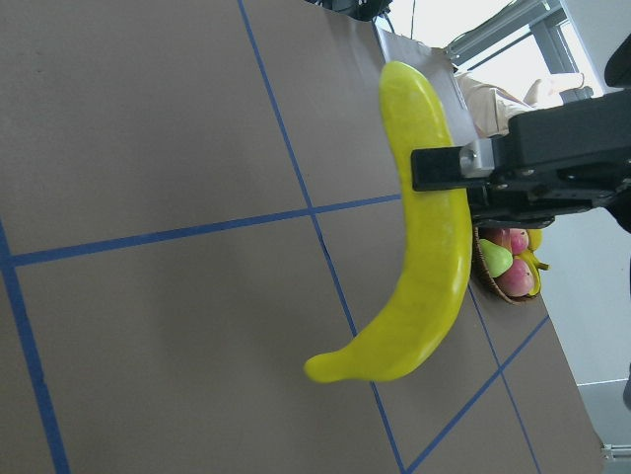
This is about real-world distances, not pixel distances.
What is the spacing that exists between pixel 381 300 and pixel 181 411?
37.5 centimetres

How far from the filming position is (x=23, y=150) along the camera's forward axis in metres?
0.416

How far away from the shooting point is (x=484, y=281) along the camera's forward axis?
100.3 cm

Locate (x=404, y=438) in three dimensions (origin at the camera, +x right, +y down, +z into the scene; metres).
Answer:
(0.130, 0.290, 0.664)

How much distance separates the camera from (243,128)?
2.055 ft

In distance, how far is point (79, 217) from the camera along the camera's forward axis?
43.3 cm

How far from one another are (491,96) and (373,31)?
3.173ft

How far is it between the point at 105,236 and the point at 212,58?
31.1cm

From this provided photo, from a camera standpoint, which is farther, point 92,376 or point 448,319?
point 92,376

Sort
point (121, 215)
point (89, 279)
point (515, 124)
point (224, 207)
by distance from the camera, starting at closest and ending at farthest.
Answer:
point (515, 124) → point (89, 279) → point (121, 215) → point (224, 207)

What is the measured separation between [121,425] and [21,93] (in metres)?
0.321

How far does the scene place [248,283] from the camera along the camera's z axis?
552mm

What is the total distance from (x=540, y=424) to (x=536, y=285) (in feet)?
1.004

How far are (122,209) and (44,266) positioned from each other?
0.311ft

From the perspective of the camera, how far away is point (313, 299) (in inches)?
24.40

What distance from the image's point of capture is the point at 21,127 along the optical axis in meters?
0.421

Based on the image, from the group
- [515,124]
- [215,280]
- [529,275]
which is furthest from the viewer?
[529,275]

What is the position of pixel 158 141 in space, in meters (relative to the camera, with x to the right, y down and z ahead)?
(-0.179, -0.111, 0.522)

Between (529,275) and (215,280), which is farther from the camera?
(529,275)

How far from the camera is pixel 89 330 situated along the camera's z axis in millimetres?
408

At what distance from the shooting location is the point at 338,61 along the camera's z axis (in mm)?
866

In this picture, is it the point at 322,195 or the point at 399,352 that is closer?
the point at 399,352

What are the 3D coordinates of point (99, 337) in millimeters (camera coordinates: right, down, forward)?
(-195, 89, 412)
